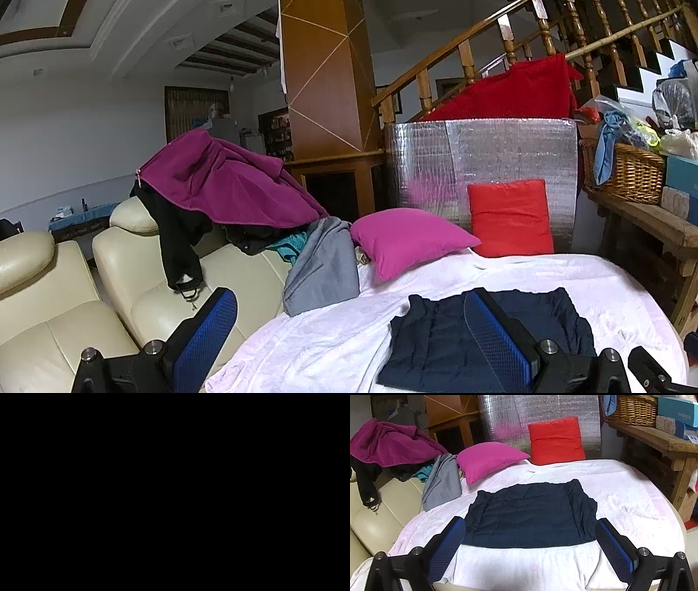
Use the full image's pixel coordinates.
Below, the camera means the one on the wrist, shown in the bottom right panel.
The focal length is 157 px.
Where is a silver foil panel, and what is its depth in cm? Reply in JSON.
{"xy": [551, 404], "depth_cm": 116.6}
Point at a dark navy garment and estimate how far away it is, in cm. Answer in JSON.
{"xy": [531, 516], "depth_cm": 52.4}
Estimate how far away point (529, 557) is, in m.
0.405
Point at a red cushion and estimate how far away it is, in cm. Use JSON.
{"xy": [556, 442], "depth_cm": 113.5}
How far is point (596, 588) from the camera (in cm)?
28.2
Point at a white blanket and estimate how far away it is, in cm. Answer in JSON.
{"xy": [539, 567], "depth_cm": 37.3}
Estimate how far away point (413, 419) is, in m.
3.369
